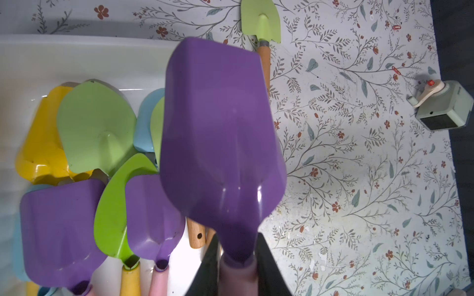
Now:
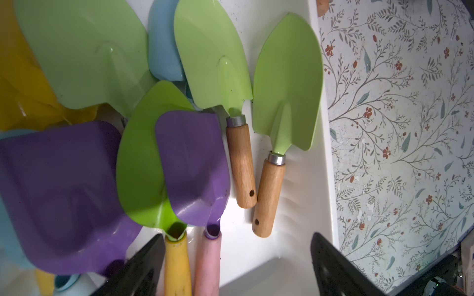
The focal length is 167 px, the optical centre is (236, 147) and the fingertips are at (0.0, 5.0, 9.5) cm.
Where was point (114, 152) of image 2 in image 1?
[97, 202]
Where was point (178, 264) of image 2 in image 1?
[129, 289]
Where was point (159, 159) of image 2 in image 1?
[125, 208]
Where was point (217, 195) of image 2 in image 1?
[167, 236]
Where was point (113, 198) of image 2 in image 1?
[90, 233]
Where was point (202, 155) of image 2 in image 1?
[157, 205]
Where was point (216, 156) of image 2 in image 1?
[169, 206]
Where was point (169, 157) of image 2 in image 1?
[132, 207]
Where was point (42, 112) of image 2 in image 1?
[58, 173]
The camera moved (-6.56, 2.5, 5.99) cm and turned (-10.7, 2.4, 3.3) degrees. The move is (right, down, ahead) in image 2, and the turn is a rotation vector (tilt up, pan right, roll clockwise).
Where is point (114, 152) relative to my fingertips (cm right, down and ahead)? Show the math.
In image 1: (97, 202)
Lens distortion: small, but non-square pixels can throw off triangulation
Depth ≈ 11.5 cm
Right of the camera = (x − centre x) × depth ÷ focal length = (114 − 236) × 11.5 ÷ 167 = -8.4 cm
Down from the camera = (y − centre y) × depth ÷ focal length = (152 − 147) × 11.5 ÷ 167 = 0.3 cm
Offset = (right, down, depth) − fingertips = (-8.4, 0.3, 11.5) − (0.0, 5.0, 9.5) = (-8.4, -4.7, 2.0) cm
Between the fingers? no
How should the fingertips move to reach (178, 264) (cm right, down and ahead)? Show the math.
In image 1: (129, 289)
Lens distortion: small
Corrected for the turn = (129, 289) rotated by (10.7, -2.4, -3.3) degrees = (140, 250)
Shift in x = 140 − 178 = -38 px
Pixels from centre = 140 − 236 = -96 px
Depth = (focal length × move right − pixels from centre × move ahead) ÷ shift = (167 × (-6.56) − (-96) × 5.99) ÷ (-38) = (-1095.52 − (-575.04)) ÷ (-38) = -520.48 ÷ (-38) = 13.7 cm
Right of the camera ≈ -4.9 cm
Down from the camera ≈ 9.0 cm
Offset = (right, down, depth) − fingertips = (-4.9, 9.0, 13.7) − (0.0, 5.0, 9.5) = (-4.9, 4.0, 4.2) cm
Between the fingers? no
